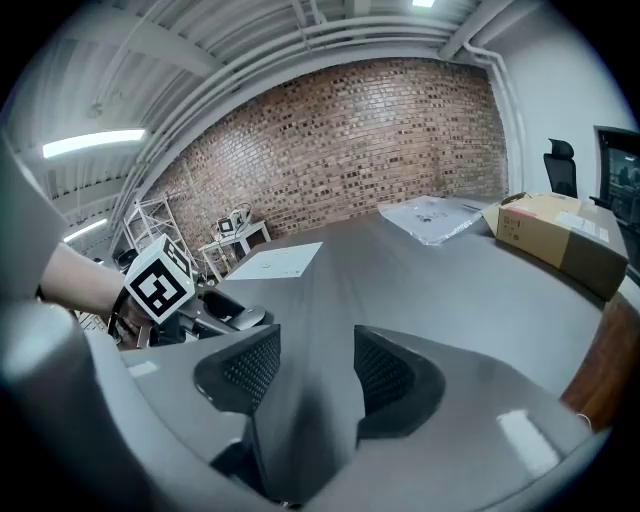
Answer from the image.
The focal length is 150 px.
Between point (373, 204) and the mouse at (243, 318), the nearer to the camera turns out to be the mouse at (243, 318).
The z-distance from the camera to point (271, 123) is 1.47 meters.
Of the two, point (217, 250) and point (258, 227), the farther is point (217, 250).
The depth of point (343, 147) is 1.52 meters.
